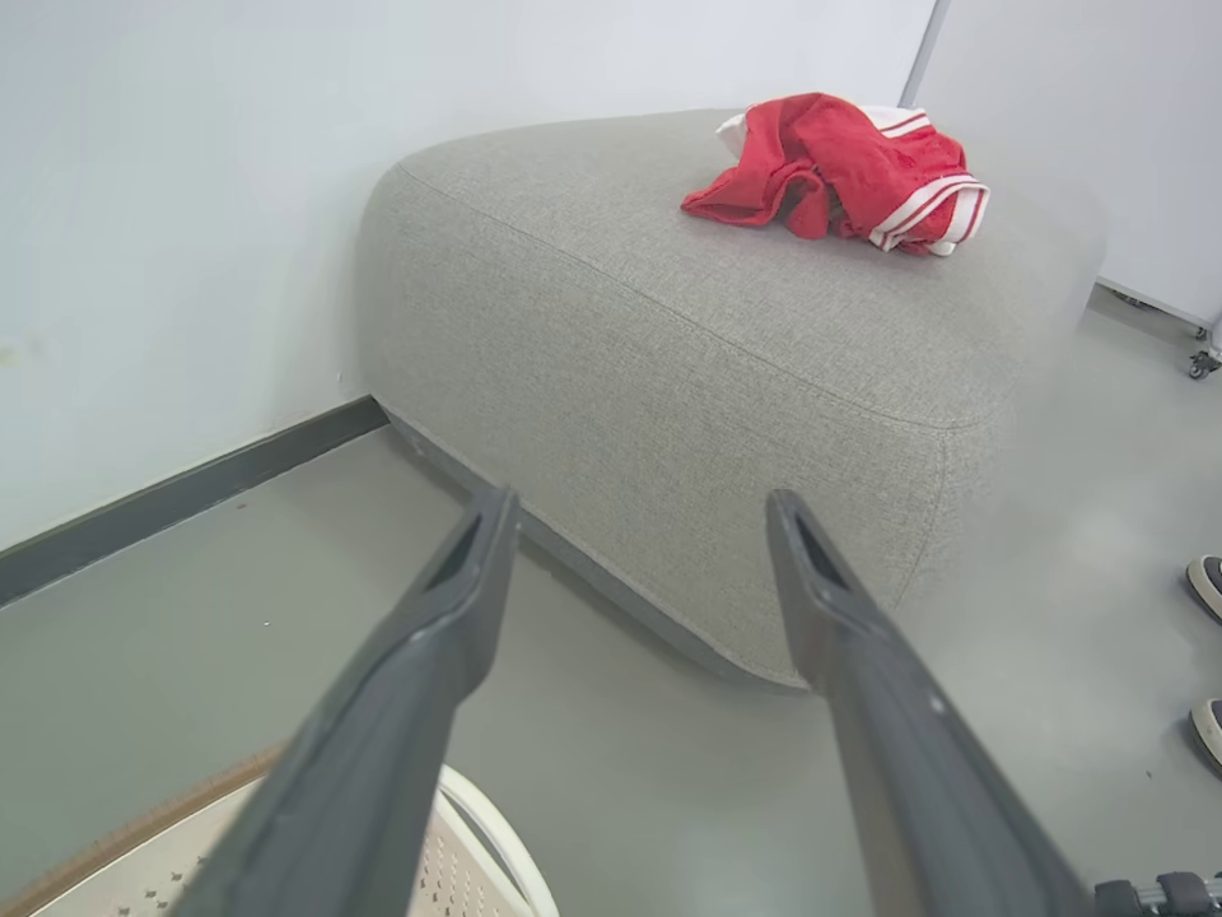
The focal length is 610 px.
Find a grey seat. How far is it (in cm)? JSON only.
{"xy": [709, 330], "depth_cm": 37.7}
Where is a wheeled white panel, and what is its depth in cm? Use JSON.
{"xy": [1218, 343], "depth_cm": 133.8}
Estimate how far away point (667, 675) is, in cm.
55.0
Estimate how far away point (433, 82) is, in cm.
54.2
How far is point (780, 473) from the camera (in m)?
0.363
